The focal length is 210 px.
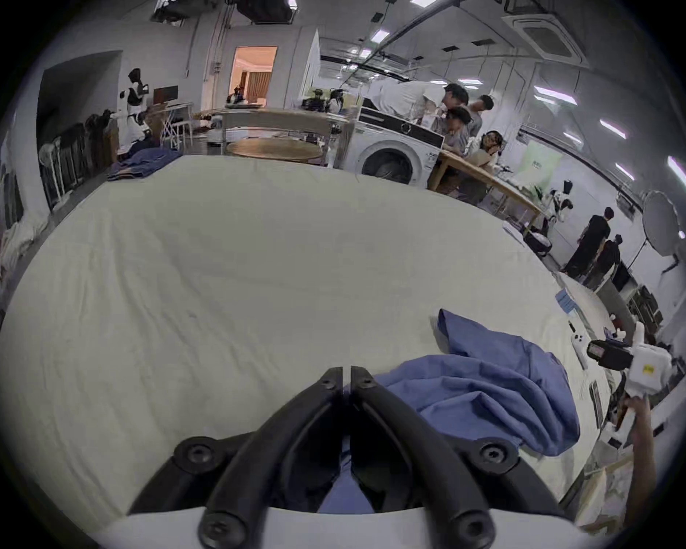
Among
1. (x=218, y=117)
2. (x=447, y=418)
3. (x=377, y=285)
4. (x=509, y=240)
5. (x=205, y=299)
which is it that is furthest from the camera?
(x=218, y=117)

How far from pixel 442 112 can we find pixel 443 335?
2300 millimetres

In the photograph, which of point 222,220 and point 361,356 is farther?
point 222,220

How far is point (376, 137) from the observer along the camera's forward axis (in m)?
1.04

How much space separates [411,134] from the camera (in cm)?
102.8

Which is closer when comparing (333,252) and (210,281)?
(210,281)

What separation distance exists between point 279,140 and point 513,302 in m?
1.91

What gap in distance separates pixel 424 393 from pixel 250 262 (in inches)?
11.48

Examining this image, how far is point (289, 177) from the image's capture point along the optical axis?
571mm

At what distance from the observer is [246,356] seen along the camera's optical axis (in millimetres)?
198

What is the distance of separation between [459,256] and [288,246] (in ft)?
1.32

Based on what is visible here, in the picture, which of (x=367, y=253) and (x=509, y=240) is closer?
(x=367, y=253)

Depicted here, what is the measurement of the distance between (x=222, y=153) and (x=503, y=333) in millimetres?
1793

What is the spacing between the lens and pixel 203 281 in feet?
0.81

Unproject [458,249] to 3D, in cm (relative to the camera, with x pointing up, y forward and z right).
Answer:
(6.8, 49.4, 30.4)

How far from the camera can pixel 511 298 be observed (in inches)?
16.05

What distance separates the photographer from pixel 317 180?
23.43 inches

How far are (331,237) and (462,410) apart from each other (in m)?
0.35

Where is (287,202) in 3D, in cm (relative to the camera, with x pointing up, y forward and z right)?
(16.4, 44.5, -12.7)

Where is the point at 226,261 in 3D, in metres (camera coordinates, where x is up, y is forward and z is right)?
(0.020, 0.282, -0.175)

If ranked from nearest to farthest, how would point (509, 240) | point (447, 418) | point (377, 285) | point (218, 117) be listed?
point (447, 418) < point (377, 285) < point (509, 240) < point (218, 117)

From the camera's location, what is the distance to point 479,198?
1937 mm

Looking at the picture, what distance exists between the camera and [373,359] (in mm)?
233
